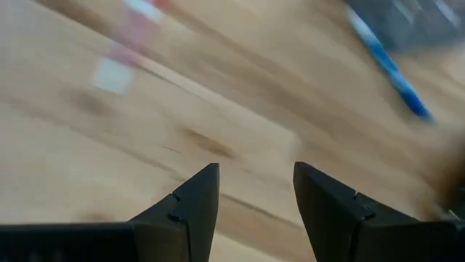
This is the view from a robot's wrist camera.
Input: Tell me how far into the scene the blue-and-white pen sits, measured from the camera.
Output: It's about 0.256 m away.
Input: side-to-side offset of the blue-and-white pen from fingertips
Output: Approximately 0.169 m to the right.
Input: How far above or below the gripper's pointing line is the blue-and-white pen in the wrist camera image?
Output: Jog 0.015 m up.
